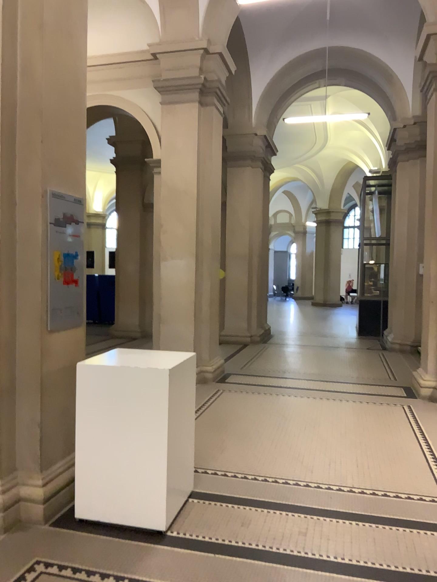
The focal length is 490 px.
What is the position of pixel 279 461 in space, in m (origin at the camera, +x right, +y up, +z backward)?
(0.52, -1.46, -4.03)

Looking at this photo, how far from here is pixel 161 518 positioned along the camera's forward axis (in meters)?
2.91

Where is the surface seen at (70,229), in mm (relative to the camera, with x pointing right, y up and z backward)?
(-967, 362, -3203)

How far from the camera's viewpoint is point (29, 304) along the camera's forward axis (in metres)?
3.08

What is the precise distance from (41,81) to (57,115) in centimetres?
22

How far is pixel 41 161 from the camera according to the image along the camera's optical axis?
303 centimetres

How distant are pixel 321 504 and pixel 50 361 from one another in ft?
6.73

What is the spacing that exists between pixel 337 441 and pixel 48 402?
267 centimetres

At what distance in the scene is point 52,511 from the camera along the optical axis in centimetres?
308

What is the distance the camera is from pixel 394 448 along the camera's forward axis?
14.3 ft

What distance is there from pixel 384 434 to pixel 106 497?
285cm

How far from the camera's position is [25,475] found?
3.04m

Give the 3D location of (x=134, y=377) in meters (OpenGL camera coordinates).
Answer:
(-0.50, -0.55, -2.91)

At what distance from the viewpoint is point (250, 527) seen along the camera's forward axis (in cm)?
300

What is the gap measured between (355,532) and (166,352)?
159cm

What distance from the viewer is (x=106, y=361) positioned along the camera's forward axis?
9.75 ft

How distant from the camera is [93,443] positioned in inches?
118

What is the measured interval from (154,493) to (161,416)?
18.7 inches
